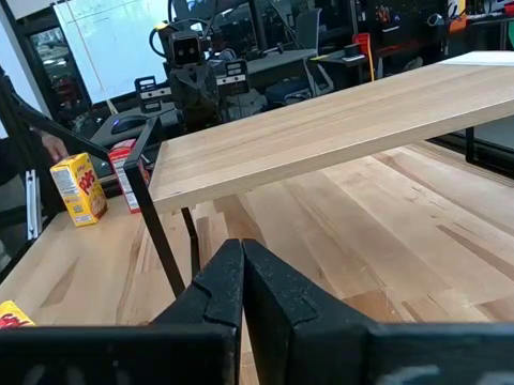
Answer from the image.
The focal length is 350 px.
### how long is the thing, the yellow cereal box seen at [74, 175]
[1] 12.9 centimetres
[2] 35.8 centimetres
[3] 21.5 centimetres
1

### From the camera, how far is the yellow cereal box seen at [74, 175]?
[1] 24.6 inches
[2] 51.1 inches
1

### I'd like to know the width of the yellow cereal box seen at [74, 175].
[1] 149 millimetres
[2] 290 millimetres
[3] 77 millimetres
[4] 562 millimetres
3

